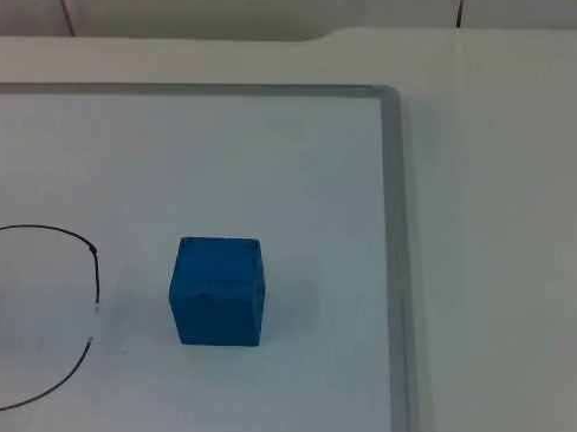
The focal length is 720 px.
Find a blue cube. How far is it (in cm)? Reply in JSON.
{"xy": [216, 290], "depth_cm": 42.0}
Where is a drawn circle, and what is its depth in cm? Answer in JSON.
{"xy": [27, 276], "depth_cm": 50.0}
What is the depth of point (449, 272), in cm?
50.3
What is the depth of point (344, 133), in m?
0.60
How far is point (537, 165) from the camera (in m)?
0.57
